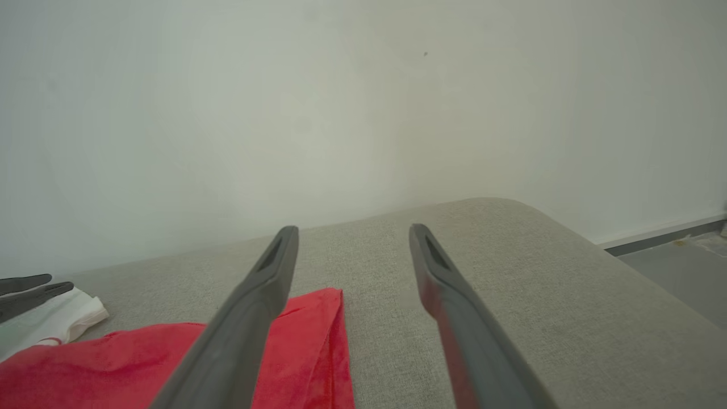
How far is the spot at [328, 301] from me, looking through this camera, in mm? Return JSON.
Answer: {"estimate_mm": 236}
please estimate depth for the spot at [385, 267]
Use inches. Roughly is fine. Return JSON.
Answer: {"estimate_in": 11}
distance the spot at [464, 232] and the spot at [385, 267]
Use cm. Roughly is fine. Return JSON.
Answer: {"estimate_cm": 12}
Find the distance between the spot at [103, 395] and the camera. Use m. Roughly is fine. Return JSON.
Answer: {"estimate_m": 0.18}
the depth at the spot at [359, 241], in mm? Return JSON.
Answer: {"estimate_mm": 345}
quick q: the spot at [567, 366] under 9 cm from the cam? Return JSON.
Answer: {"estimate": false}
